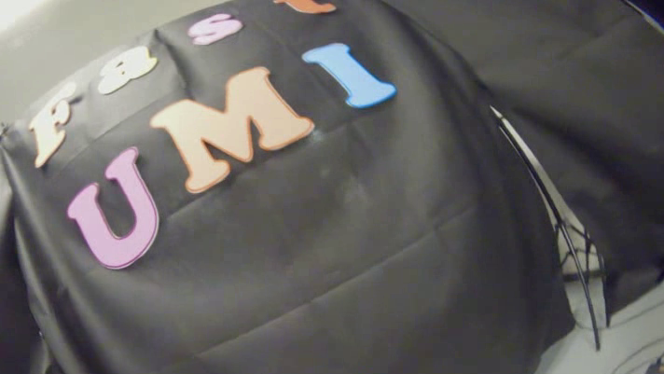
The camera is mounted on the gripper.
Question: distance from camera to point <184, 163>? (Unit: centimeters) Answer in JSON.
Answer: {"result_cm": 68.2}

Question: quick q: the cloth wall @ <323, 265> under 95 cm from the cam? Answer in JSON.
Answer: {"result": true}

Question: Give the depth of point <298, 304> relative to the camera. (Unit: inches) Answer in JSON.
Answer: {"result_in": 22.0}

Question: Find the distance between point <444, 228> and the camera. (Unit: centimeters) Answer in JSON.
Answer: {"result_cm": 63.3}

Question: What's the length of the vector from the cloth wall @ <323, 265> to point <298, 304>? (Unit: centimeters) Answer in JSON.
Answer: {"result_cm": 10.5}

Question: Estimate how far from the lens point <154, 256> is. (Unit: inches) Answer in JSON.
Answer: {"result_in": 23.5}

